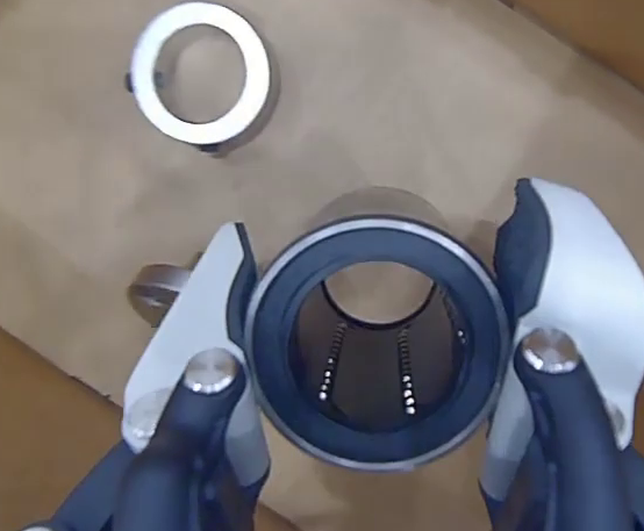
Prompt: Please estimate how far the surface at (204, 83) lies from the surface at (293, 305). Answer in millimeters.
Response: 126

Prompt: How far apart, point to point, are the surface at (615, 108) and the surface at (460, 466) in millimeters?
Response: 145

Prompt: How far do you reckon the surface at (345, 97) is from the surface at (573, 255) in millimeters?
Response: 135

